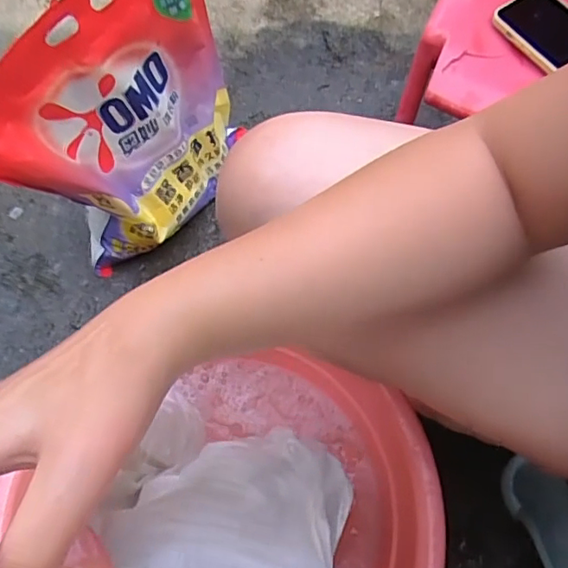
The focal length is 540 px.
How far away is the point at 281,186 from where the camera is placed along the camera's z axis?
13.33 inches

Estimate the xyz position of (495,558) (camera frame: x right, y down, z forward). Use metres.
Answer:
(0.239, 0.309, 0.624)

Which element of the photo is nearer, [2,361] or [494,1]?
[494,1]

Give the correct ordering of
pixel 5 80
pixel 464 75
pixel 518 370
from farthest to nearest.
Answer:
1. pixel 464 75
2. pixel 5 80
3. pixel 518 370

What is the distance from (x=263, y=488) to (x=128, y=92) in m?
0.47

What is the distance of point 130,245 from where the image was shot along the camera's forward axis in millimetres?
751

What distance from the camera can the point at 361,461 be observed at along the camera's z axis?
637 mm

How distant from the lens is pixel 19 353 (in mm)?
757

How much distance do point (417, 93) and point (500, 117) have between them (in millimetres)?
365

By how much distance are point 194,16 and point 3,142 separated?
0.26 meters

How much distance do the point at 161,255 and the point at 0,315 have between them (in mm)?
244

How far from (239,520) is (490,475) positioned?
18.06 inches

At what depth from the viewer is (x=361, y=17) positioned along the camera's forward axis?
91.9 centimetres

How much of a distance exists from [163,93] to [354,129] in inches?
14.58

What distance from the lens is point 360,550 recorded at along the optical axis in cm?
60.3

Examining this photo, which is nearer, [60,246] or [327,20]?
[60,246]

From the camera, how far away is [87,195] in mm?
651

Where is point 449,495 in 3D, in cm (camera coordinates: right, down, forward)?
(19.3, 24.6, 64.1)

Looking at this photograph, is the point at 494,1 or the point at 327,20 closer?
the point at 494,1

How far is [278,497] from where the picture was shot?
0.32 metres

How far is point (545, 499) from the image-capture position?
0.56 m

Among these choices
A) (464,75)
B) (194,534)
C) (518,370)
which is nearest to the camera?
(194,534)

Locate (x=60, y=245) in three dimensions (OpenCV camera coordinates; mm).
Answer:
(-338, -60, 808)
